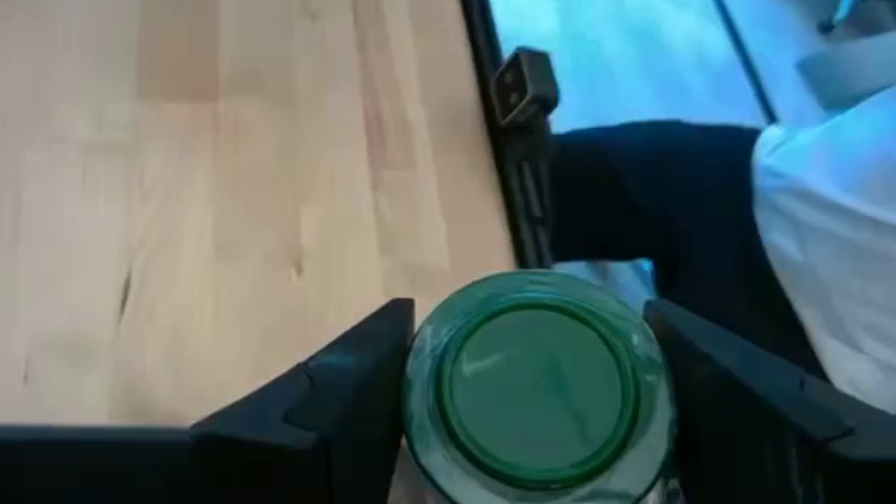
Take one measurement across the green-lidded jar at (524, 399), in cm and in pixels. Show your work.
Real size ≈ 4.0 cm
Edge pixels: (404, 399), (672, 399)
Size in pixels = 672 − 404 = 268 px
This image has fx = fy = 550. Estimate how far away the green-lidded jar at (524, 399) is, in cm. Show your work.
Depth = focal length × real size ÷ size in pixels = 550 × 4.0 ÷ 268 = 8.2 cm
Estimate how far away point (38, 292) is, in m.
0.270
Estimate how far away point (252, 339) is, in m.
0.299
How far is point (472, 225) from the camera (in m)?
0.383
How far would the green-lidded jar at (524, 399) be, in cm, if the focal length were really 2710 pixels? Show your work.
Depth = focal length × real size ÷ size in pixels = 2710 × 4.0 ÷ 268 = 40.4 cm
